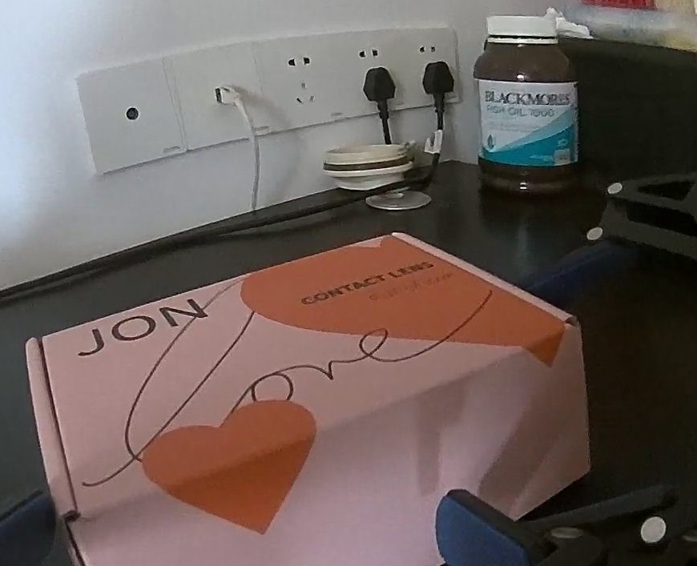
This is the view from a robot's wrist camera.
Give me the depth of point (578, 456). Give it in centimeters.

Approx. 19.7 centimeters

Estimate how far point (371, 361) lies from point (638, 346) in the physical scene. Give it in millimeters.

Approx. 189 millimeters

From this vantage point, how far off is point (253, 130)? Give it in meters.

Approx. 0.538 meters

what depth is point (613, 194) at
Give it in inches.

Approx. 9.0 inches

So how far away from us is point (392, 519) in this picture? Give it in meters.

Approx. 0.159 meters

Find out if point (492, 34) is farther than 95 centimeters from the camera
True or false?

False

